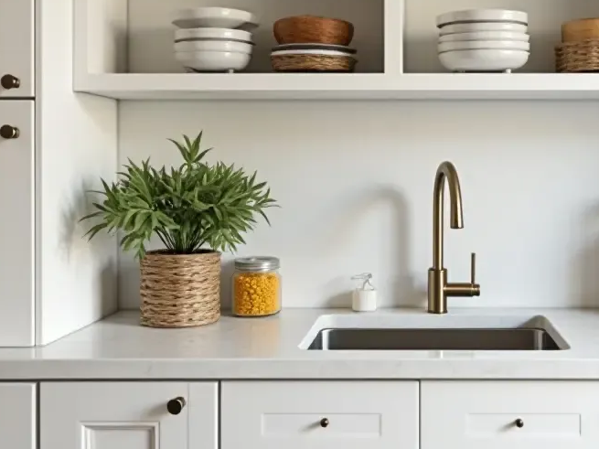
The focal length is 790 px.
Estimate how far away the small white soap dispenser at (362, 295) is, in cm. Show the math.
Opposite edges: (364, 272), (364, 312)
True size ≈ 10.3 cm
Size in the image = 312 − 272 = 40 px
Depth = focal length × true size / size in the image = 790 × 10.3 / 40 = 203.4 cm
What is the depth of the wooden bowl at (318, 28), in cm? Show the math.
Opposite edges: (272, 29), (354, 31)
True size ≈ 19.4 cm
Size in the image = √((354 − 272)² + (31 − 29)²) = 82 px
Depth = focal length × true size / size in the image = 790 × 19.4 / 82 = 186.9 cm
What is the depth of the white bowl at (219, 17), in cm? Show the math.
Opposite edges: (173, 19), (257, 22)
True size ≈ 19.7 cm
Size in the image = √((257 − 173)² + (22 − 19)²) = 84 px
Depth = focal length × true size / size in the image = 790 × 19.7 / 84 = 185.3 cm
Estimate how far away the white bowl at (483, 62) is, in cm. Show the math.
Opposite edges: (438, 59), (528, 59)
True size ≈ 20.6 cm
Size in the image = 528 − 438 = 90 px
Depth = focal length × true size / size in the image = 790 × 20.6 / 90 = 180.8 cm
